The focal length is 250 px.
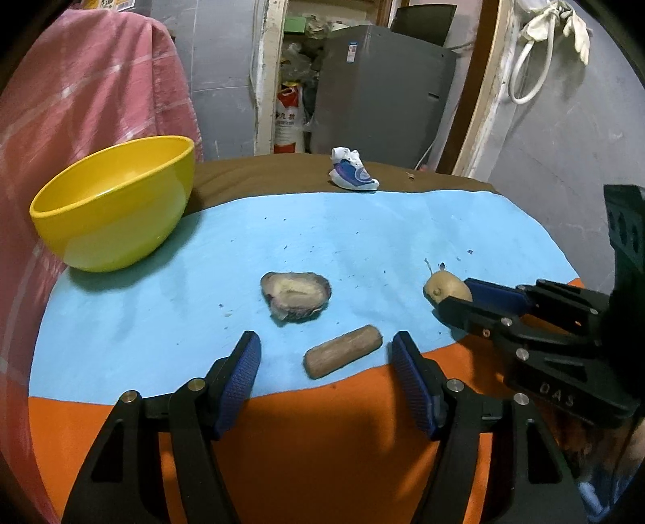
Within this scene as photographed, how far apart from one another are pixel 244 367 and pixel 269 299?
45 millimetres

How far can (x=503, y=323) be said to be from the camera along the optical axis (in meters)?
0.100

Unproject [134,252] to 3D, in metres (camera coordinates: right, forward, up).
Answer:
(-0.117, 0.120, 0.011)

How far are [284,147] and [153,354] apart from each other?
1.518 metres

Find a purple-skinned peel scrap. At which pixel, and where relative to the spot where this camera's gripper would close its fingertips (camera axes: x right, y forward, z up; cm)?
(295, 296), offset (-1.4, -0.5, 2.2)

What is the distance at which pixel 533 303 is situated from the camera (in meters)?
0.118

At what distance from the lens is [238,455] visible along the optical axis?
7.5 cm

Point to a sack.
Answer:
(288, 120)

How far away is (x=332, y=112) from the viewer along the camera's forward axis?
3.324 feet

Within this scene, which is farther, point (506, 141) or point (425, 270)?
point (506, 141)

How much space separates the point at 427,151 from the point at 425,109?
8.59 inches

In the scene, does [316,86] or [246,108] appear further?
[316,86]

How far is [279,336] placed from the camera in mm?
120

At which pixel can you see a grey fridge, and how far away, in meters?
[383,100], 0.839 meters

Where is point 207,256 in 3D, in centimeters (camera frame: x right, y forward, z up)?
(-7.5, 14.8, 1.0)

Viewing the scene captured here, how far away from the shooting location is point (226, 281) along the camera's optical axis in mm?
138

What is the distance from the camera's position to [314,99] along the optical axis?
121.2cm

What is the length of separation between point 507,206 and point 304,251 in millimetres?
253

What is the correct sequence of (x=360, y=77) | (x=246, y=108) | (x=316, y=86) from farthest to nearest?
(x=316, y=86) > (x=360, y=77) > (x=246, y=108)

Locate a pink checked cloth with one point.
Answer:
(81, 100)

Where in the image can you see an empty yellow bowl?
(113, 210)

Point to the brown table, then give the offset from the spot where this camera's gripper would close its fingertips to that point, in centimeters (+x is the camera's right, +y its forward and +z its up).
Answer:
[262, 173], offset (-5.8, 8.8, 12.9)

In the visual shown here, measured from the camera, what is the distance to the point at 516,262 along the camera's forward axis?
17.9 centimetres
